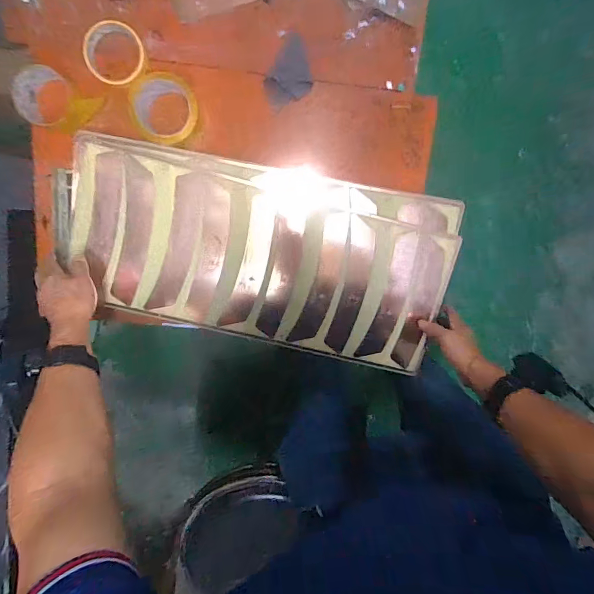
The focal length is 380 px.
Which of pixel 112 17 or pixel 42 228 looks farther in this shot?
pixel 42 228

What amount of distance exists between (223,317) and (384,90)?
46.3 cm

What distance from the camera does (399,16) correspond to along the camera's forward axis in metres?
0.596

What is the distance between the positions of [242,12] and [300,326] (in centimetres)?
50.6

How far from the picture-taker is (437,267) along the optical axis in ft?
2.133

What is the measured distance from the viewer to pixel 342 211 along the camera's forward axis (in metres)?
0.623

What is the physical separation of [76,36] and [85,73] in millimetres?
53

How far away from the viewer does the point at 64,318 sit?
49.2cm

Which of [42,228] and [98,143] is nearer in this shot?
[98,143]

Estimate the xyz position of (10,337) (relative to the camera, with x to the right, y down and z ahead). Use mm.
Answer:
(-467, 66, 618)

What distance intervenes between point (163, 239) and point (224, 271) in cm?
11.0

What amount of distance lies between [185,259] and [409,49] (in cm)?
49.7

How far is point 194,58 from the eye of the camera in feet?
2.015

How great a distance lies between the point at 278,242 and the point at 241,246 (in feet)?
0.200

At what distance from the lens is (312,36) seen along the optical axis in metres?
0.598

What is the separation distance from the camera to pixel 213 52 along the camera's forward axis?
0.614 metres

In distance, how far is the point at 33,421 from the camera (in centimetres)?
40.5

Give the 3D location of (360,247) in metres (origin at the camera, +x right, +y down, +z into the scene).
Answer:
(0.107, -0.083, 0.639)

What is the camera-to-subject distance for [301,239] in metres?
0.625

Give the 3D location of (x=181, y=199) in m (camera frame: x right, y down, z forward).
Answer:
(-0.185, -0.155, 0.608)
